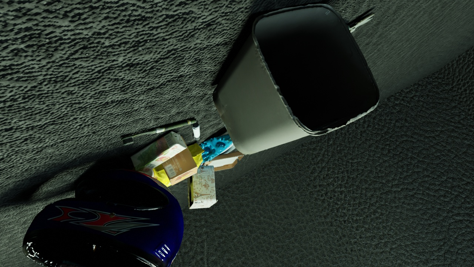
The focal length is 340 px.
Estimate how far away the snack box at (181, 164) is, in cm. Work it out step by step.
Endpoints: (166, 173), (193, 159)
True span ≈ 8.0 cm
Span in pixels = √((193 − 166)² + (173 − 159)²) = 30 px
Depth = focal length × true span / span in pixels = 340 × 8.0 / 30 = 90.7 cm
